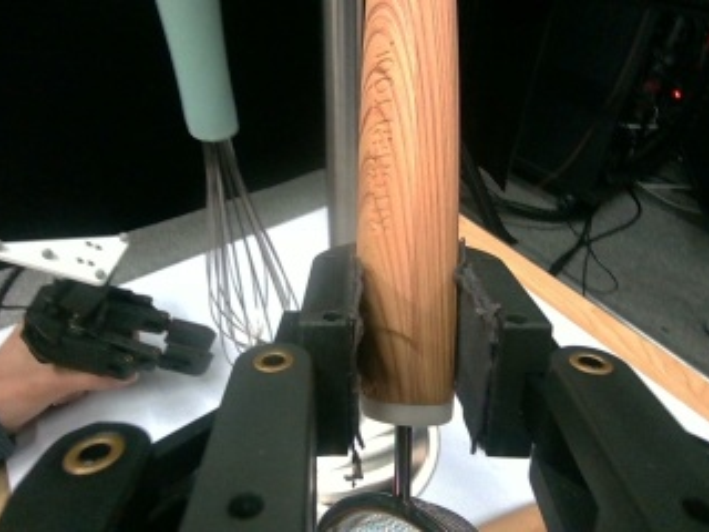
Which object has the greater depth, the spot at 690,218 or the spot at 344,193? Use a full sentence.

As for the spot at 690,218 and the spot at 344,193, the farther away is the spot at 690,218.

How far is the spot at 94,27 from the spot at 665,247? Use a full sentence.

Measured point to point, the spot at 94,27 and the spot at 665,247 are 68.2 inches apart.

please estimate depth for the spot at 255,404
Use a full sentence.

The spot at 255,404 appears at a camera distance of 2.5 inches.

